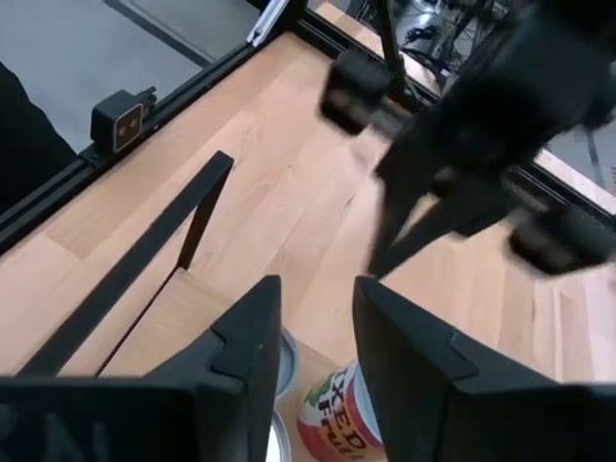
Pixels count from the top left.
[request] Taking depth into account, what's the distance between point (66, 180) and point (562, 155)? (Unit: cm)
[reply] My estimate is 340.6cm.
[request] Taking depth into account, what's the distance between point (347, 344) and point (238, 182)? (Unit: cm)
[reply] My estimate is 21.3cm.
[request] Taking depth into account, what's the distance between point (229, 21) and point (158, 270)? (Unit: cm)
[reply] My estimate is 209.2cm.
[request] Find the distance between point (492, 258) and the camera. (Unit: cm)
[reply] Roughly 59.9cm.
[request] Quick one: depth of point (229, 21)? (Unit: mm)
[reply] Its depth is about 2117mm.
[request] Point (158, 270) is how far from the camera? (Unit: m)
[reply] Point (158, 270) sits about 0.370m away.
